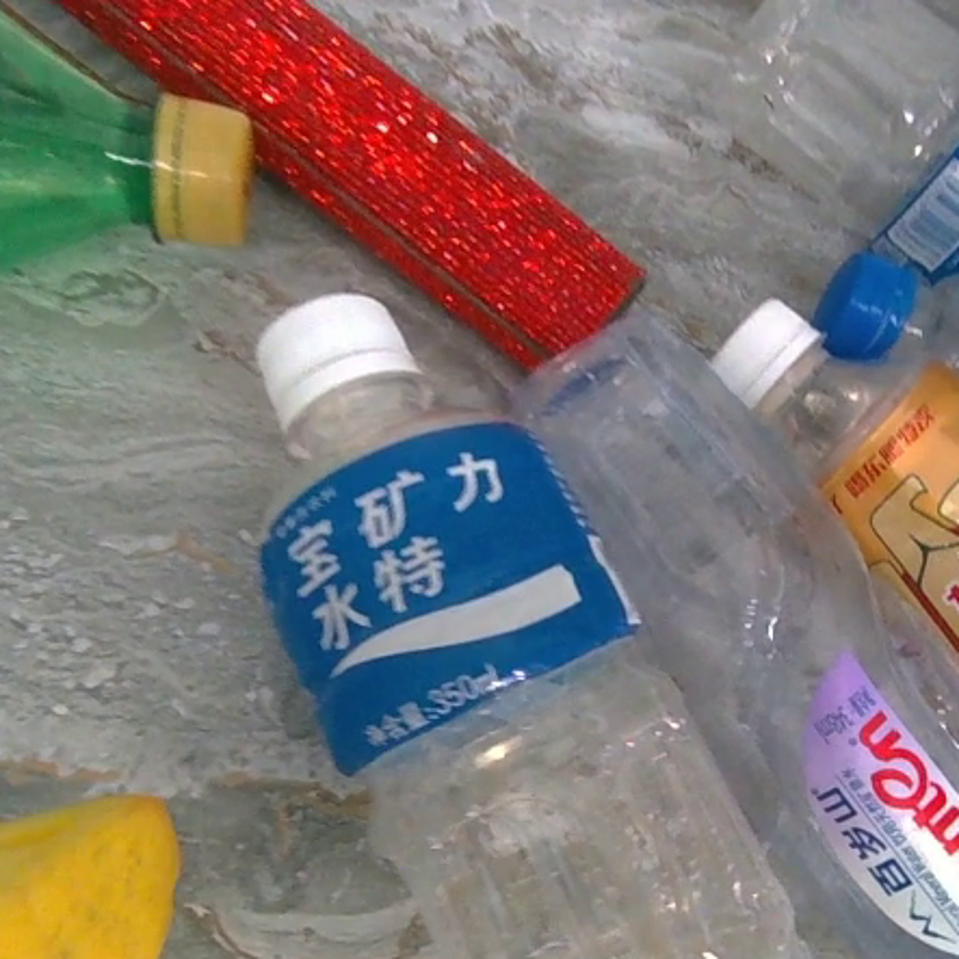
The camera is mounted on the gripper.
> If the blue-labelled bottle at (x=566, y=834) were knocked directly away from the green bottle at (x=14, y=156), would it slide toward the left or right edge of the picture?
Right
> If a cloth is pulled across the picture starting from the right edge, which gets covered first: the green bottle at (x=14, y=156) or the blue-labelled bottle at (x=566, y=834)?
The blue-labelled bottle
